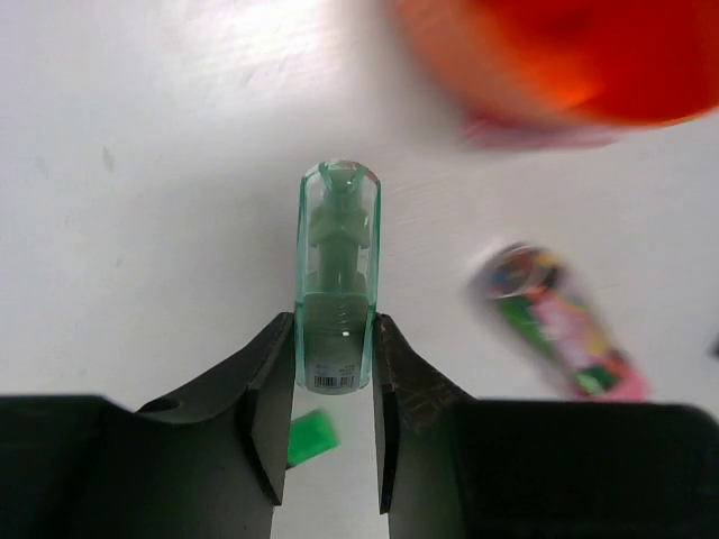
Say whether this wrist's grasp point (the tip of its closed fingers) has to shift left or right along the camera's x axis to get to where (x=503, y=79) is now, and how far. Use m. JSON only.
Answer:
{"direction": "right", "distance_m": 0.066}

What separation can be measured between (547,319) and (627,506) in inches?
8.41

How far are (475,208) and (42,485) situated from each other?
23.2cm

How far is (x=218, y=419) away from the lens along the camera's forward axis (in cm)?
6.5

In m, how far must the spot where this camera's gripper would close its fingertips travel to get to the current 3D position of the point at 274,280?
0.10

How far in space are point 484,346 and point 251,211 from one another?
0.16m

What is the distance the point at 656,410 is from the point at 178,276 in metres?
0.23

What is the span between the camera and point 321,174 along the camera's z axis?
0.13 m

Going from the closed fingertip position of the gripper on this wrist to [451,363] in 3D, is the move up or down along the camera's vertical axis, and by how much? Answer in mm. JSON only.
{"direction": "down", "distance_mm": 40}

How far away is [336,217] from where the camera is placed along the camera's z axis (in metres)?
0.13

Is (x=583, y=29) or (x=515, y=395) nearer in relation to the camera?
(x=583, y=29)

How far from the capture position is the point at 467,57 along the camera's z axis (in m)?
0.18

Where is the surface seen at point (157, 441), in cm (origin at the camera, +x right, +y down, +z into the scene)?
(-2.1, 1.8, 4.7)

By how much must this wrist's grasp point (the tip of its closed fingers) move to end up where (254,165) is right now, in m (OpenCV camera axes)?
(-0.042, -0.070, 0.068)

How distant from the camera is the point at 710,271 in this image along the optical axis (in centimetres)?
27.7

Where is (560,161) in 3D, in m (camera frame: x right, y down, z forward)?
(0.113, -0.061, 0.236)

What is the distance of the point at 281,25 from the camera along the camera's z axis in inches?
7.70

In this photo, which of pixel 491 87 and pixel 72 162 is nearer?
pixel 491 87

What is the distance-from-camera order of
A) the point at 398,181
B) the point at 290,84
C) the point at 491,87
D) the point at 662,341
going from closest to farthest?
1. the point at 491,87
2. the point at 290,84
3. the point at 398,181
4. the point at 662,341

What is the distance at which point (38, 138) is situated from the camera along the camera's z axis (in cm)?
20.1

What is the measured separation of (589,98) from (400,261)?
11.9 centimetres

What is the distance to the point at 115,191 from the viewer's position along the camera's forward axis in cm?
21.4

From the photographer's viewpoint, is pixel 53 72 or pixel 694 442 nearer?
pixel 694 442

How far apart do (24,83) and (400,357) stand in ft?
0.68

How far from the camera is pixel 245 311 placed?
0.25 meters

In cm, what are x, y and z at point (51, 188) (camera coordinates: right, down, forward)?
(-14.4, -4.1, 21.0)

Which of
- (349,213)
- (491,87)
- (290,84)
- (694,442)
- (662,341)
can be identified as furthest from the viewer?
(662,341)
